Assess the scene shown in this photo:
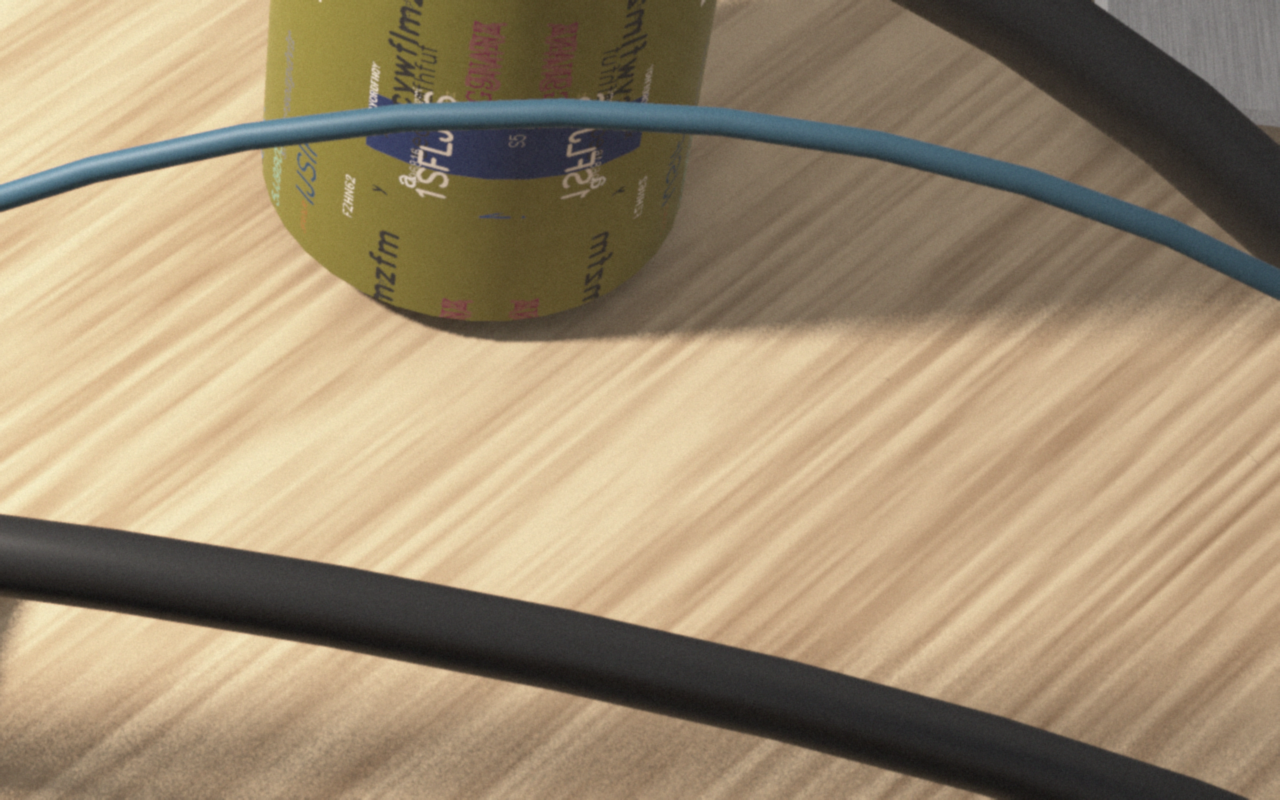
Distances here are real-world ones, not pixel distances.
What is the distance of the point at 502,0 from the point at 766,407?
0.100 m

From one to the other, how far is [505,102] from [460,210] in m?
0.175

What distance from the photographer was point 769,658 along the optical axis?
1.386 feet

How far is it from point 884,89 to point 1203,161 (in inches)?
8.66

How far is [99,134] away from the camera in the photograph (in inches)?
27.99

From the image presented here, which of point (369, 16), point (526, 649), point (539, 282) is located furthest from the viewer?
point (539, 282)

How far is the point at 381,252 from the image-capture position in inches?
26.62

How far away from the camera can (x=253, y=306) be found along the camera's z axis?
0.689 meters

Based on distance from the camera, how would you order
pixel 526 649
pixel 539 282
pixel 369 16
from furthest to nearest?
pixel 539 282
pixel 369 16
pixel 526 649

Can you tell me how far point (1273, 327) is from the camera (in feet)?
2.340

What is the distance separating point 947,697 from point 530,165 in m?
0.112

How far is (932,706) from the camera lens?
42.6 centimetres

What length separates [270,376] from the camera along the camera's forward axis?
679 millimetres

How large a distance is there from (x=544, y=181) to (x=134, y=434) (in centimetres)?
8.2

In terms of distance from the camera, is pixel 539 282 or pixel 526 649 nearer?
pixel 526 649

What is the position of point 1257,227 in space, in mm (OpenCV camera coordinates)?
(83, -23, 529)

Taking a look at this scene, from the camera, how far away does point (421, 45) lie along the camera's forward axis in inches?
25.05

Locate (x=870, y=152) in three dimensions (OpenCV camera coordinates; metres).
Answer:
(0.028, -0.030, 0.481)

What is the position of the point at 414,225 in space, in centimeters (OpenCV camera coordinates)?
(-3.8, -3.0, 66.8)

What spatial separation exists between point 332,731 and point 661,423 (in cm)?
8.8

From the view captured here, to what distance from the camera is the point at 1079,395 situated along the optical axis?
27.45 inches

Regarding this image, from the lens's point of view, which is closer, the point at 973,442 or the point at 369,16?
the point at 369,16

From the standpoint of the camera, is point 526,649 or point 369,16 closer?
point 526,649
